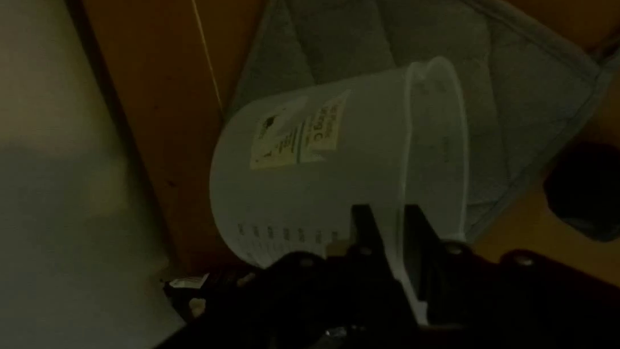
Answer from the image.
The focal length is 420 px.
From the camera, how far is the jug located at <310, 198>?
18.3 centimeters
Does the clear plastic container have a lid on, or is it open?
It is open, with no lid on its rim.
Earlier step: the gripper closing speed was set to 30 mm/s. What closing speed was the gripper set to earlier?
It was set to 30 mm/s.
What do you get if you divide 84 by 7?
It's 12.
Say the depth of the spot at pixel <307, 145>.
18.6 centimeters
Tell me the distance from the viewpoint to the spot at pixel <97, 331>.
36.1 centimeters
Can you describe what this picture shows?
In dim light, a translucent plastic container with a label and markings lies on a wooden surface near a grey quilted cloth, with dark gripper jaws at the bottom edge.
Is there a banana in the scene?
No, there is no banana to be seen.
